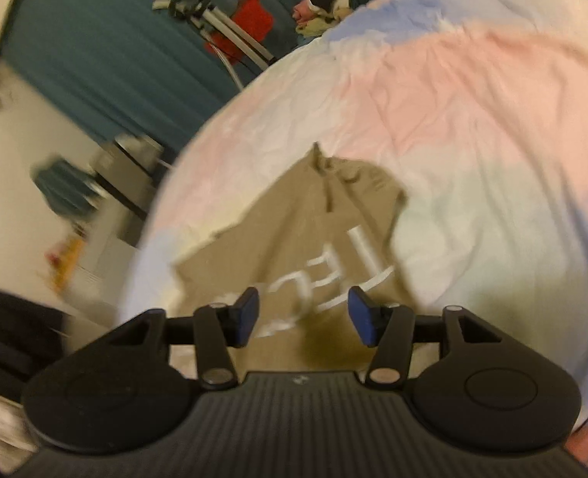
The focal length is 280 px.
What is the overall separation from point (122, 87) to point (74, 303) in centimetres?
137.5

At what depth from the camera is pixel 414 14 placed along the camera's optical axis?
1.095ft

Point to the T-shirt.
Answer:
(297, 233)

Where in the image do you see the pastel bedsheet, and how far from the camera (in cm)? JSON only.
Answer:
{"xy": [470, 140], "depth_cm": 19.4}

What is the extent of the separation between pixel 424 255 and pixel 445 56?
0.815 ft

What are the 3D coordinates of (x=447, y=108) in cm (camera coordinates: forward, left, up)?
(22.3, -14.6, 12.3)

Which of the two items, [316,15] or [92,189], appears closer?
[316,15]

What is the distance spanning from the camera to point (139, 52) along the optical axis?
1285 mm

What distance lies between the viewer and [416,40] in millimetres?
300

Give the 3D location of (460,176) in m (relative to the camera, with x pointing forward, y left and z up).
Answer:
(0.189, -0.129, 0.047)

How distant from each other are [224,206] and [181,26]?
150.6 centimetres

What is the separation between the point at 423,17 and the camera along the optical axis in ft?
1.025

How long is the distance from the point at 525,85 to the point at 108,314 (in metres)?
1.554

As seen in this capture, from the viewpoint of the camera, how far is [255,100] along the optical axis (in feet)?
1.886

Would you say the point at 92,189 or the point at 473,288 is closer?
the point at 473,288

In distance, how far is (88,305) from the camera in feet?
3.530

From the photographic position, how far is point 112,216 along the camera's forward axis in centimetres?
127.0

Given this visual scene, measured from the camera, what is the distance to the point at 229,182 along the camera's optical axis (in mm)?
460

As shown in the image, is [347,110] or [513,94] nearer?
[513,94]
